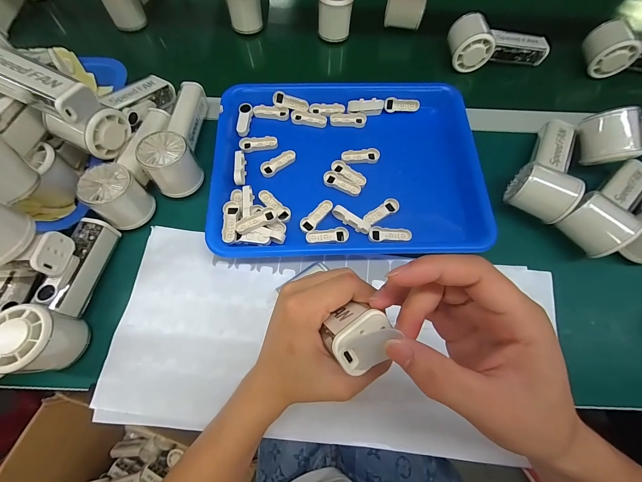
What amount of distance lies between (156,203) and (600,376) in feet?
1.970

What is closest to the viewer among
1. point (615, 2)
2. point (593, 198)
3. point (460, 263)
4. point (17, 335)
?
point (460, 263)

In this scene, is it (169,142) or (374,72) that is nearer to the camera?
(169,142)

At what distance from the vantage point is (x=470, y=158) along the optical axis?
35.1 cm

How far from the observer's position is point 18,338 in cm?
24.0

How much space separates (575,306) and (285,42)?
0.608m

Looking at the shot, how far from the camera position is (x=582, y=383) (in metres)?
0.363

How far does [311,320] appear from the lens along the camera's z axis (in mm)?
181

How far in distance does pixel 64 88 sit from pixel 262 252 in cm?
24.2

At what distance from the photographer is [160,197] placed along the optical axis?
13.87 inches

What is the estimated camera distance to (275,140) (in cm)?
37.4

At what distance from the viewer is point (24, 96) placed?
0.265 metres

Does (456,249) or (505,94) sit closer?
(456,249)

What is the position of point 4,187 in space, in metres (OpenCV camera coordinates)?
(-0.297, -0.050, 0.259)

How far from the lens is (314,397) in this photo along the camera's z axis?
0.599ft

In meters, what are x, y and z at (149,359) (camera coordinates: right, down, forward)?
(-0.180, 0.124, 0.291)

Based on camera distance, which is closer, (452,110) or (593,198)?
(593,198)

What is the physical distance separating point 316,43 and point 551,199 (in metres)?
0.447

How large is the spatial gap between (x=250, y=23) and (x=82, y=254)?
424mm

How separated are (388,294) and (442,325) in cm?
5.3

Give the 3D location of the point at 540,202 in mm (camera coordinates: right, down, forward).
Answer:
(252, -45, 317)

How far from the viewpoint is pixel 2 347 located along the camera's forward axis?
0.780 ft

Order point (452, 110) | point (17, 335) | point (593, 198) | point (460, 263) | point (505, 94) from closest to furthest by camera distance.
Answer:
point (460, 263), point (17, 335), point (593, 198), point (452, 110), point (505, 94)
